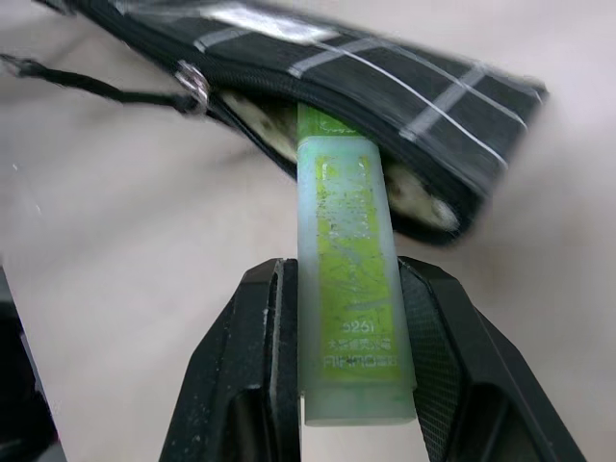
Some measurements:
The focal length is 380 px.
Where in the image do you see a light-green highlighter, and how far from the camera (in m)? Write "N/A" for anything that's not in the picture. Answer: [342, 192], 0.104 m
